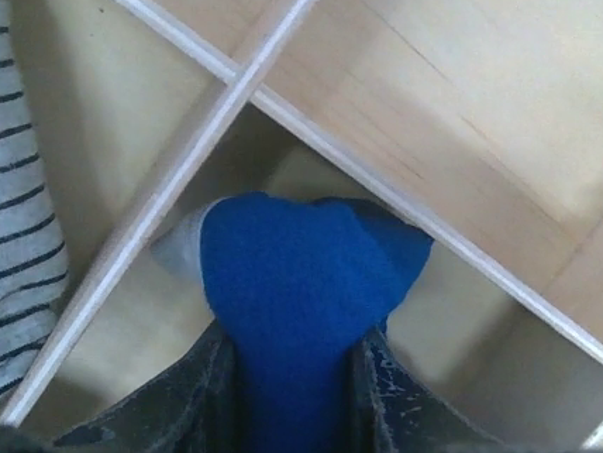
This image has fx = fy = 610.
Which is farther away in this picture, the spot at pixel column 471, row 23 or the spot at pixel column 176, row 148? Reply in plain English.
The spot at pixel column 471, row 23 is the more distant one.
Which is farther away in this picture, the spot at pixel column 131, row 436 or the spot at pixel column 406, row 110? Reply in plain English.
The spot at pixel column 406, row 110 is the more distant one.
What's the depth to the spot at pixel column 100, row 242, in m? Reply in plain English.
I'd estimate 0.147 m.
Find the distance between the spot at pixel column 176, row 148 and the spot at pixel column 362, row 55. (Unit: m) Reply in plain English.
roughly 0.056 m
